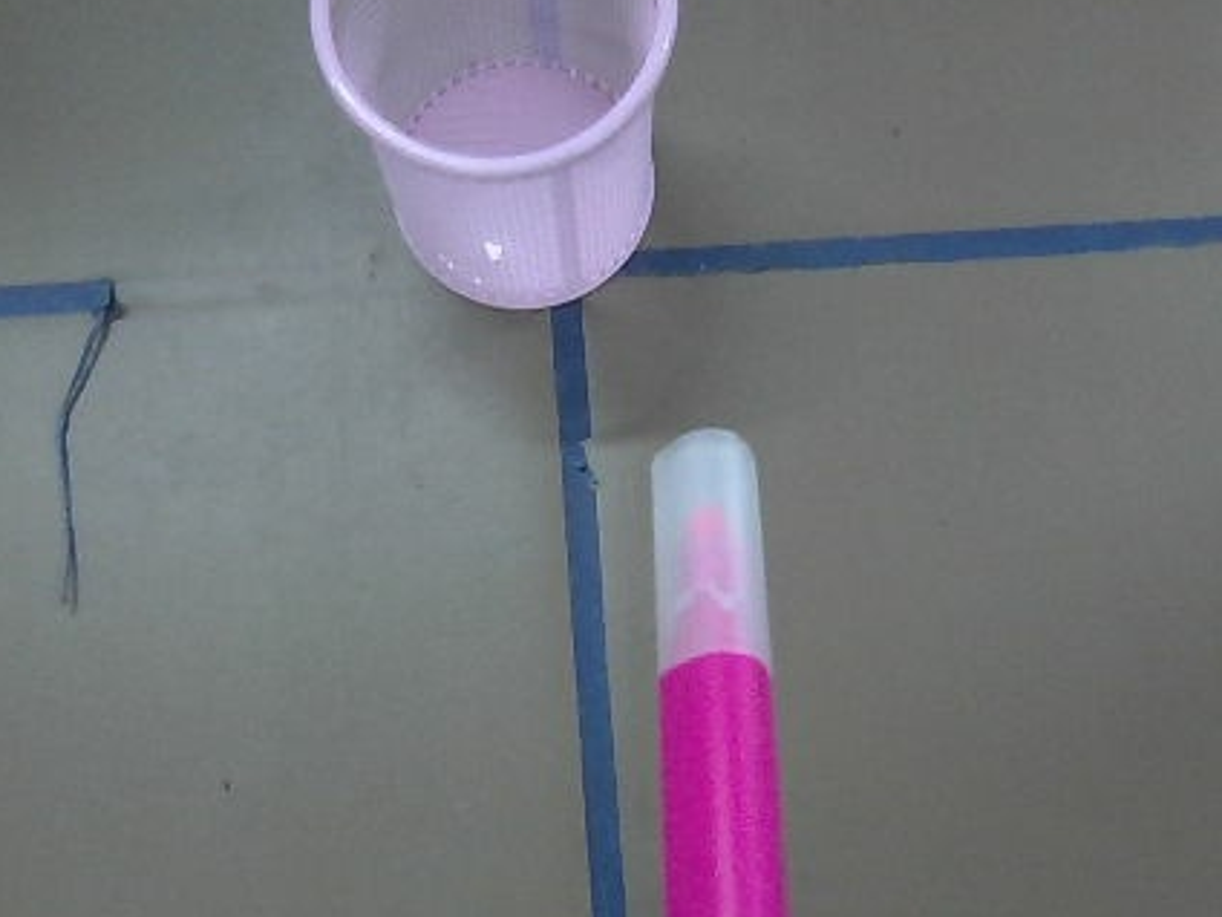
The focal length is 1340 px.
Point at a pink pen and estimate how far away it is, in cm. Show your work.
Position in the image: (724, 829)
Opposite edges: (668, 865), (783, 858)
Size in pixels = √((783 - 668)² + (865 - 858)²) = 115 px
True size ≈ 1.4 cm
Depth = focal length · true size / size in pixels = 1340 · 1.4 / 115 = 16.3 cm
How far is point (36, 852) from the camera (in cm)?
39.3
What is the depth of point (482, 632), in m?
0.40
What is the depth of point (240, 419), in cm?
41.3
